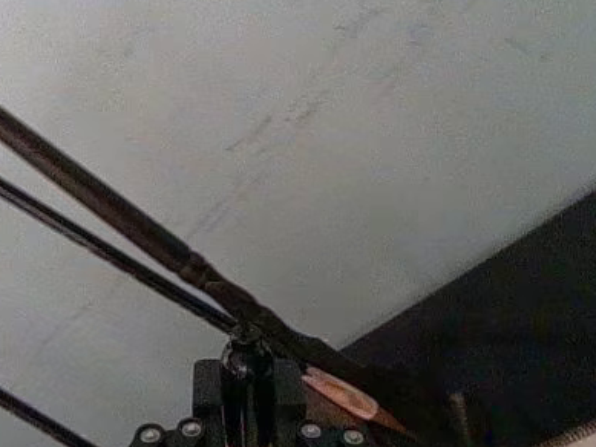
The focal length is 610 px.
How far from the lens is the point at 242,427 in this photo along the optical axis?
15.2cm

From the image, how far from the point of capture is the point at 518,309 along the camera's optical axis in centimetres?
38.9

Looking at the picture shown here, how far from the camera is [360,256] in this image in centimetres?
45.4

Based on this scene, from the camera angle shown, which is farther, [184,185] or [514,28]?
[184,185]

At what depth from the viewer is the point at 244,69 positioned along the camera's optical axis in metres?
0.37

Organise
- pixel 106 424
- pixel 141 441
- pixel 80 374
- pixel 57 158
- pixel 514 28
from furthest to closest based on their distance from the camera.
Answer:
1. pixel 106 424
2. pixel 80 374
3. pixel 514 28
4. pixel 57 158
5. pixel 141 441

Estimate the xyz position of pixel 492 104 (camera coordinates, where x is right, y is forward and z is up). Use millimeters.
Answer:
(116, 378, 72)

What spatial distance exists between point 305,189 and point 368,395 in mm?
175

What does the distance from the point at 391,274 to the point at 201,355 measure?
184mm

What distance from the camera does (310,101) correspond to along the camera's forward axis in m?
0.38

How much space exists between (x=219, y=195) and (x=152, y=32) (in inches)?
4.91

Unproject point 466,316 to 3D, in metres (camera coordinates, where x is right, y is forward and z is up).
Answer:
(0.109, 0.419, -0.060)

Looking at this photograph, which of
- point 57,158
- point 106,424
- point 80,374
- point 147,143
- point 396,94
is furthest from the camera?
point 106,424

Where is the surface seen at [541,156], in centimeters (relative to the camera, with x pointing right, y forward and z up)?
(15.1, 39.9, 4.3)

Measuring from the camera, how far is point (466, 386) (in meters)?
0.38

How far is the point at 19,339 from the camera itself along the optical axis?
531 millimetres

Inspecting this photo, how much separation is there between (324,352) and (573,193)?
0.751 feet

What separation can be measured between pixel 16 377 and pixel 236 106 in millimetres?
375

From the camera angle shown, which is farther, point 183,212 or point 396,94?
point 183,212

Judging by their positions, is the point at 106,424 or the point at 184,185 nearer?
the point at 184,185

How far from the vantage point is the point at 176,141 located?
0.40 meters

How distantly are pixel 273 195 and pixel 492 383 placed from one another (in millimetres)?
178

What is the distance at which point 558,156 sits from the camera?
0.40 meters
